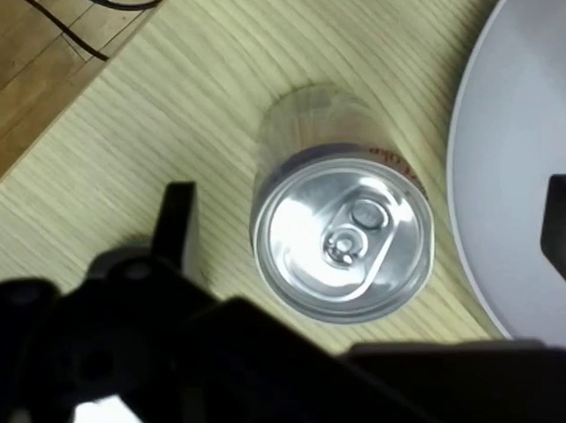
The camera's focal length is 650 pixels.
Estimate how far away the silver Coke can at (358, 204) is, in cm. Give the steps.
Physical size ≈ 5.2 cm
Endpoints: (253, 204), (428, 204)
Size in pixels = 428 − 253 = 175 px
Depth = focal length × physical size ÷ size in pixels = 650 × 5.2 ÷ 175 = 19.3 cm
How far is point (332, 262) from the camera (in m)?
0.197
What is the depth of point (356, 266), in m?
0.197
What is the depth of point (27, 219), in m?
0.307
